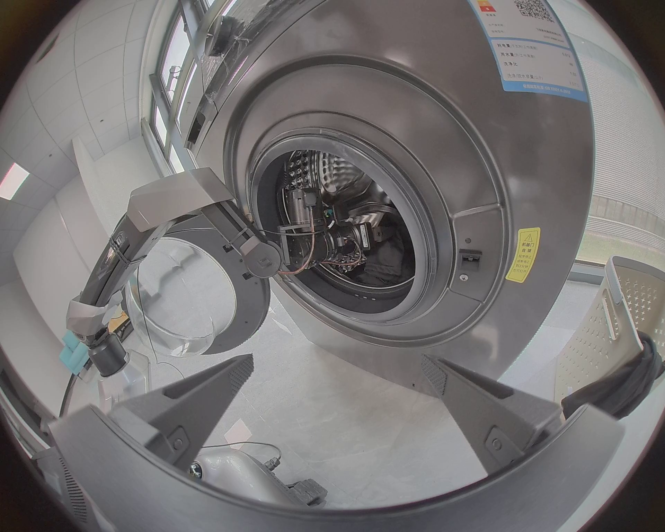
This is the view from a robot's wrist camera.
| the surface at (379, 158) depth (centimeters) | 13.8 |
| proximity winner the surface at (431, 313) vs the surface at (389, 330) | surface at (431, 313) |
| the surface at (449, 344) camera range (centimeters) | 22.1 |
